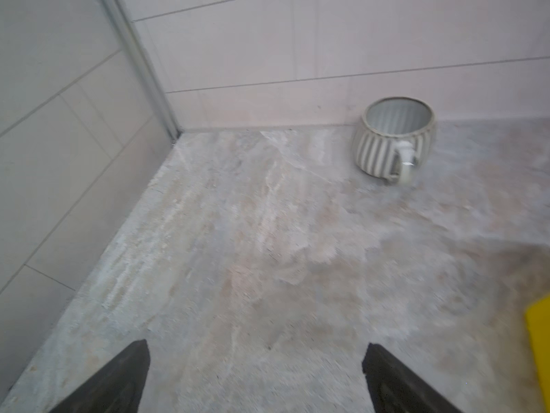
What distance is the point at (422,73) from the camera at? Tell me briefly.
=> Somewhere near 0.389 metres.
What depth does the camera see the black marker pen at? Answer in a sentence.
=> I don't see a black marker pen.
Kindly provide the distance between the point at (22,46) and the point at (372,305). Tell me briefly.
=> Looks like 0.518 metres.
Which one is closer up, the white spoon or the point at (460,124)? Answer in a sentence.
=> I can't find the white spoon in this picture.
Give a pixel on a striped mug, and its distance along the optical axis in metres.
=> (395,143), 0.290 metres
